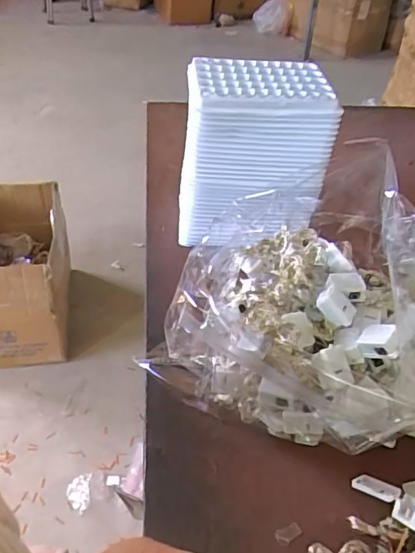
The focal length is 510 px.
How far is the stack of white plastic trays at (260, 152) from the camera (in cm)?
51.2
